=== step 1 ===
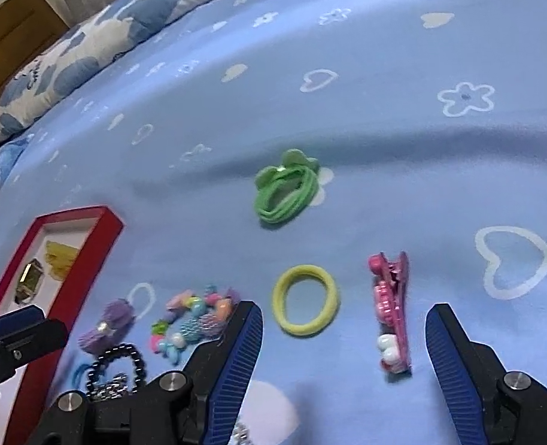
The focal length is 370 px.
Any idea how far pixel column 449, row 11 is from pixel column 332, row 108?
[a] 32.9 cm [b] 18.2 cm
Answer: b
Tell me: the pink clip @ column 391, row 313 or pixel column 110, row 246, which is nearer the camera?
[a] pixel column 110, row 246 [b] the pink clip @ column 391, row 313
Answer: b
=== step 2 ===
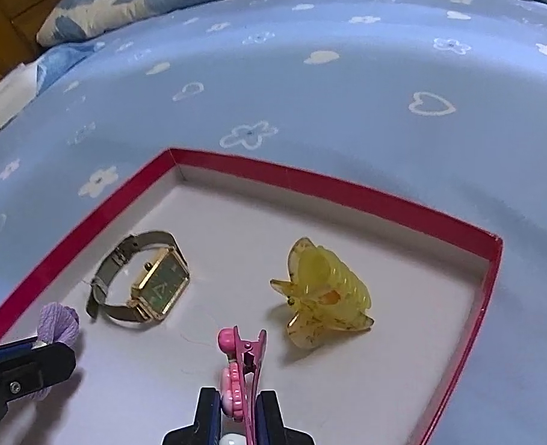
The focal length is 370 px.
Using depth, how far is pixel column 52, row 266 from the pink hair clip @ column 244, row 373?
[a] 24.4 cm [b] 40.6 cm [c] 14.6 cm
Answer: c
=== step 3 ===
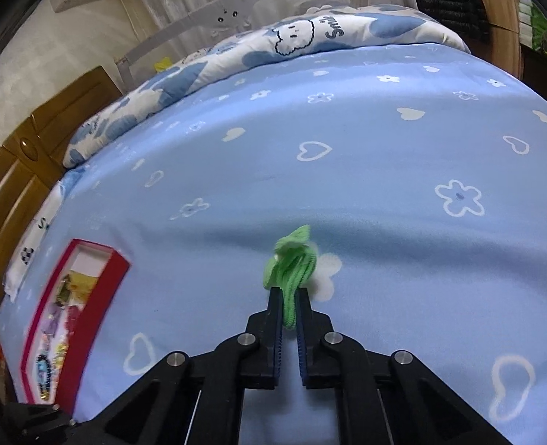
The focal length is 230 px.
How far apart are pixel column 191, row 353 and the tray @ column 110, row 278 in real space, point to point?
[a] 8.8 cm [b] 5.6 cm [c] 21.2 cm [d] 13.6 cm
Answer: d
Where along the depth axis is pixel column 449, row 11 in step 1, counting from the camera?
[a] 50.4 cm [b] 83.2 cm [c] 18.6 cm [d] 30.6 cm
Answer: d
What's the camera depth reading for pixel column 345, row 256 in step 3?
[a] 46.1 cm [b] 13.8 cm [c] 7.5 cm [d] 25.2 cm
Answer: b
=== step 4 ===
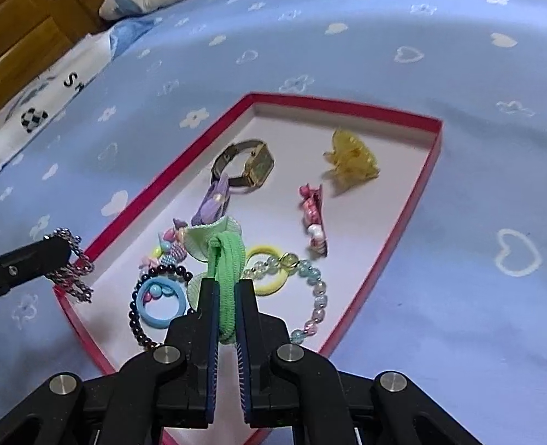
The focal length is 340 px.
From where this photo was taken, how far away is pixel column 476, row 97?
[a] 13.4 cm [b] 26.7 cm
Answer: b
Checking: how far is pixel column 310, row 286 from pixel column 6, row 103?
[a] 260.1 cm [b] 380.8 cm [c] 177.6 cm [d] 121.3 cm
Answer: d
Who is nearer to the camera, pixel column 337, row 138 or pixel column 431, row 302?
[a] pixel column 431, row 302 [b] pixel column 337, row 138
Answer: a
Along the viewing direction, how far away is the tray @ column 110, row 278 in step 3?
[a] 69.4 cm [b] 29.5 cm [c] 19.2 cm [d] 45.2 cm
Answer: c
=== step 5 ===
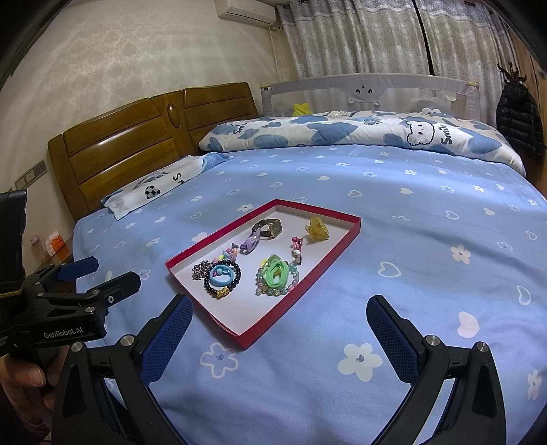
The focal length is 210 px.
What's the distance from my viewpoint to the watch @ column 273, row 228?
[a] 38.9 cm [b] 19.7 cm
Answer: a
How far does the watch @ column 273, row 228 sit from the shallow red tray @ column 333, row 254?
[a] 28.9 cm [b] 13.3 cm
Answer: b
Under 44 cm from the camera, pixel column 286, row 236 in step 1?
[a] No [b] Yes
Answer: b
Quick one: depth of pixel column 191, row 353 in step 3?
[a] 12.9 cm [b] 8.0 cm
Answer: a
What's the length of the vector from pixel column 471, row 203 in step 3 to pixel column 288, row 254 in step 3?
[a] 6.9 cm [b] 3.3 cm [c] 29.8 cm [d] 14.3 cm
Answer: d
